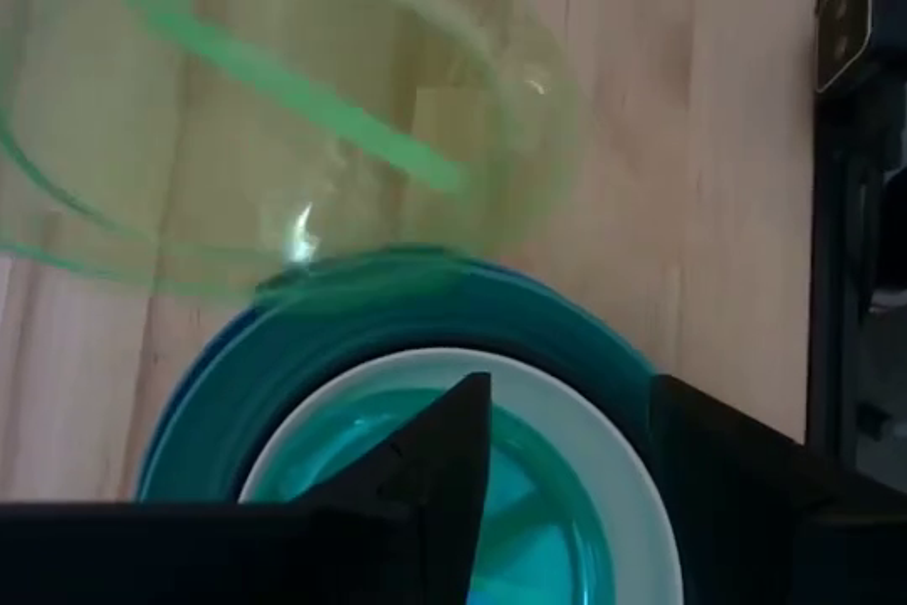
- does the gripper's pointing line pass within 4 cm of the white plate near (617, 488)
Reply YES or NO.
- NO
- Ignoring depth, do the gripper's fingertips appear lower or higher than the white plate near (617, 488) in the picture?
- higher
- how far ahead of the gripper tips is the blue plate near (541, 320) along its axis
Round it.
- 12 cm
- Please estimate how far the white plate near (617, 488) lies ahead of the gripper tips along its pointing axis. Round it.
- 8 cm
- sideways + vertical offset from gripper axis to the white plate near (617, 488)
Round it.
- 2 cm right / 8 cm down
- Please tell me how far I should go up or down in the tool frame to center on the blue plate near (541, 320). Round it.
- 3 cm down
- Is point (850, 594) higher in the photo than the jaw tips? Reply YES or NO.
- NO
